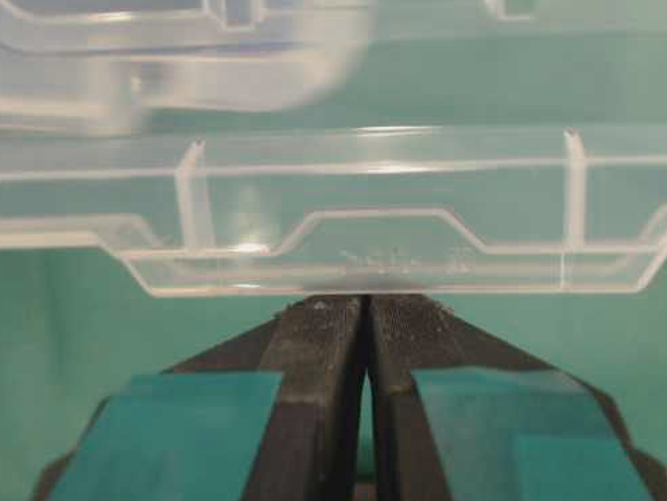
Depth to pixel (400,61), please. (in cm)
35.6 centimeters

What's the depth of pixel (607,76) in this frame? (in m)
0.360 meters

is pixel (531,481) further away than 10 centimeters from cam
No

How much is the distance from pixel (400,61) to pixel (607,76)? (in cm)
8.8 centimeters

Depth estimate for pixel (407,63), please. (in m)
0.357 meters

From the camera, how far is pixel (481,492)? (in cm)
6.9 centimeters

